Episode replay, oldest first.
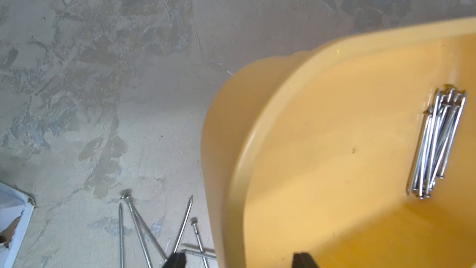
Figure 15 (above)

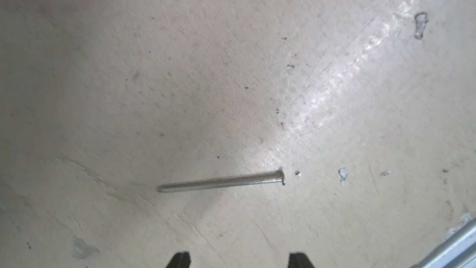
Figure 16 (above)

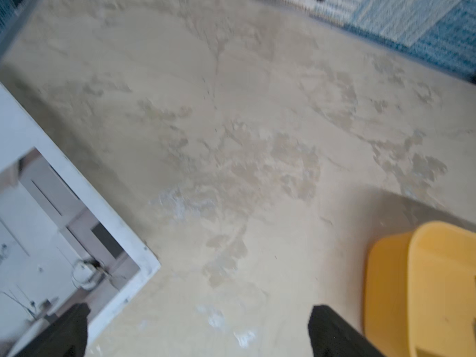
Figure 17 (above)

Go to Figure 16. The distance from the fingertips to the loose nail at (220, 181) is 5.5 centimeters.
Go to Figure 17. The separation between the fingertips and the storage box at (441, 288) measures 37.1 centimeters.
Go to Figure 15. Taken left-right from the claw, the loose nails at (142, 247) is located 9.6 centimeters left.
